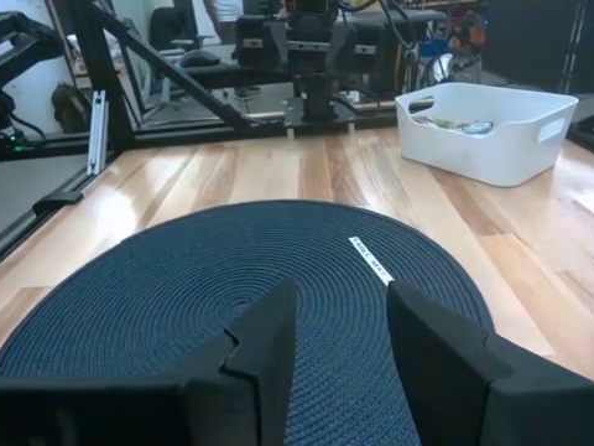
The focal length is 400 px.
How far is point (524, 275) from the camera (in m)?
0.331
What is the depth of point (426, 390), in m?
0.080
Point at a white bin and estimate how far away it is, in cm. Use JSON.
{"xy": [501, 154], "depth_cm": 45.7}
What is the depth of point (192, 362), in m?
0.063
